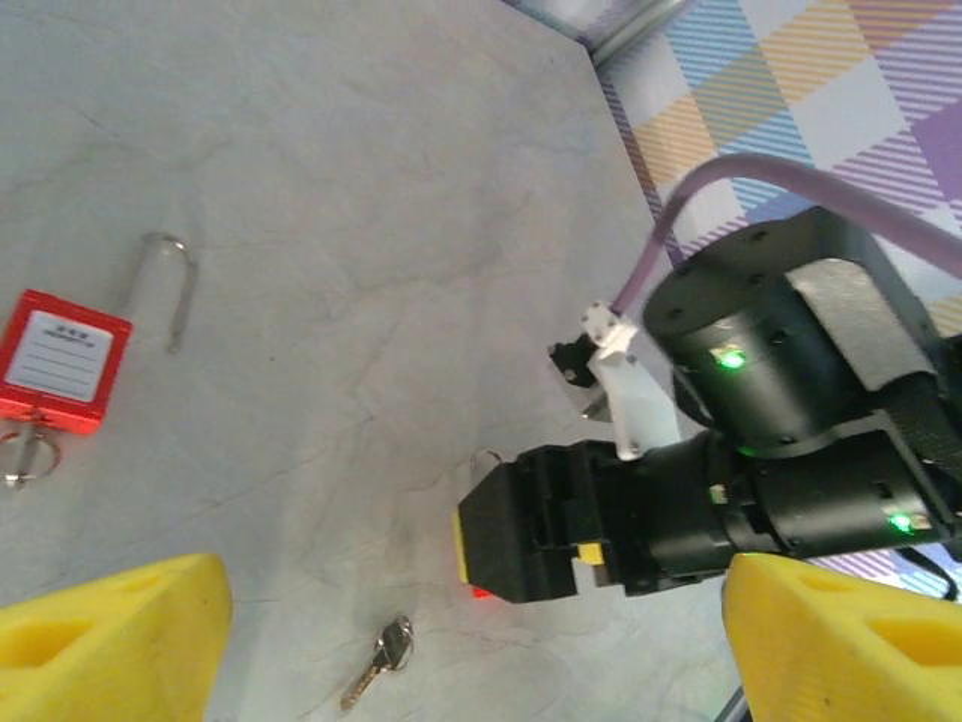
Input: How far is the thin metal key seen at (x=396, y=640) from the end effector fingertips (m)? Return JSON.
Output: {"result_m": 0.227}
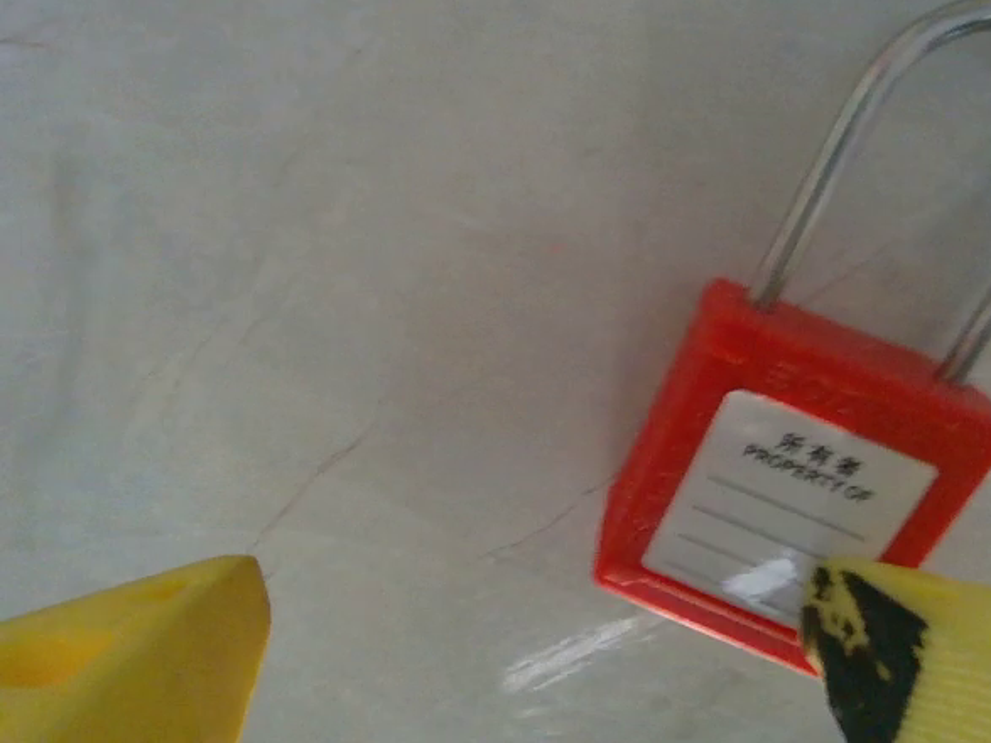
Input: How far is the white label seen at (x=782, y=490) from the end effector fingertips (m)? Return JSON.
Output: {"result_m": 0.035}
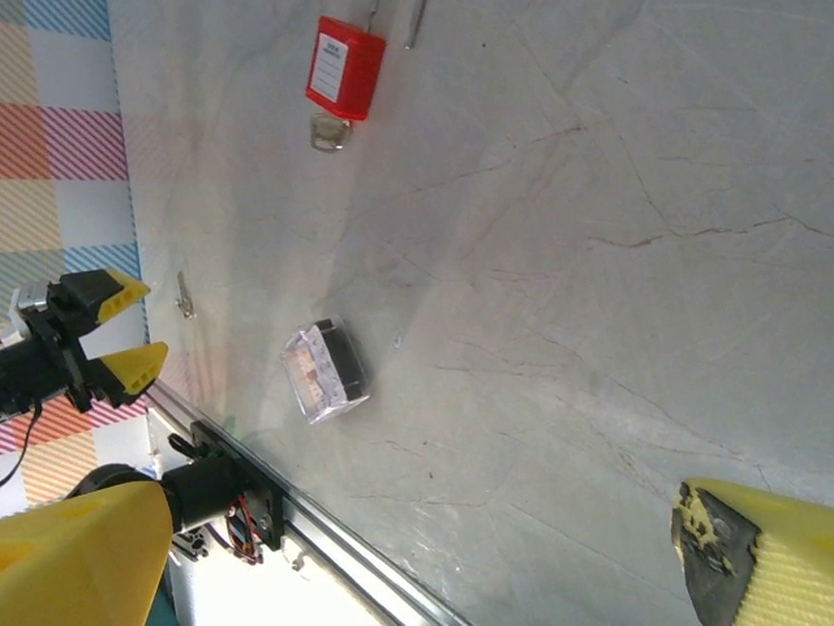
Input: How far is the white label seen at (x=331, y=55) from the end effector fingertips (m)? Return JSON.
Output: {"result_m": 0.264}
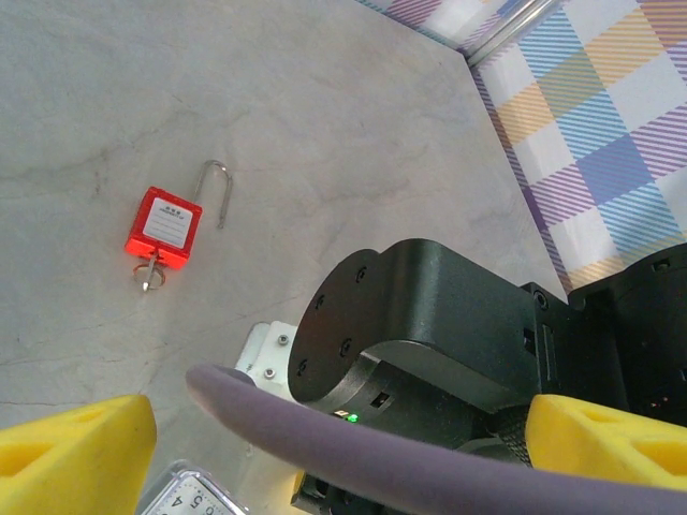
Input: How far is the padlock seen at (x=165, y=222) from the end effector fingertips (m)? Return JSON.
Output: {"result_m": 0.230}
